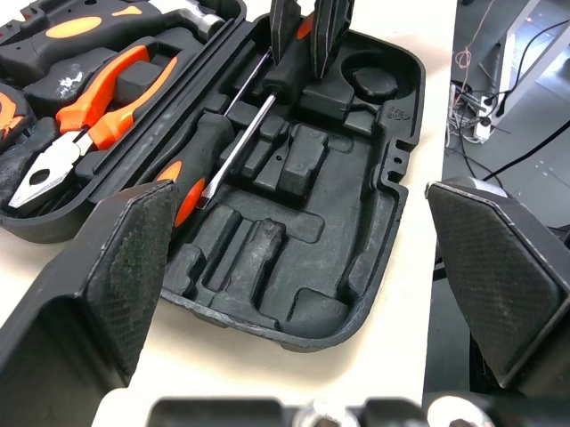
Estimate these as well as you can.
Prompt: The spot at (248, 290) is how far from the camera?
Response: Roughly 0.168 m from the viewpoint.

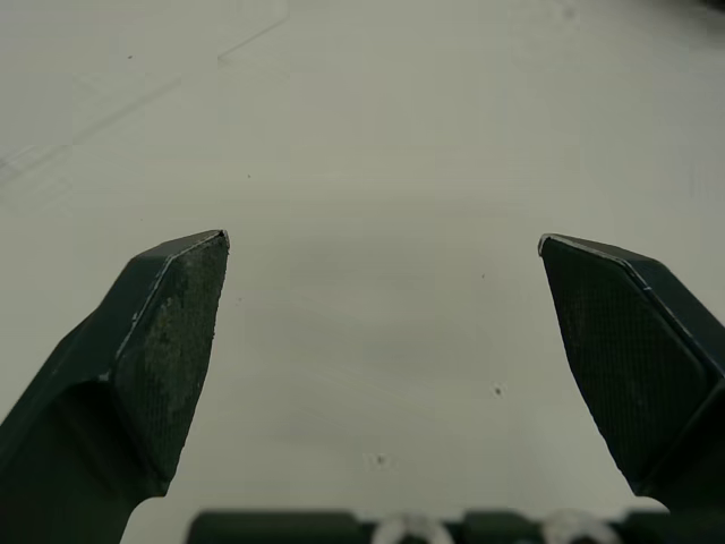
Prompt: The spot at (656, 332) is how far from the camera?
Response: Roughly 0.064 m from the viewpoint.

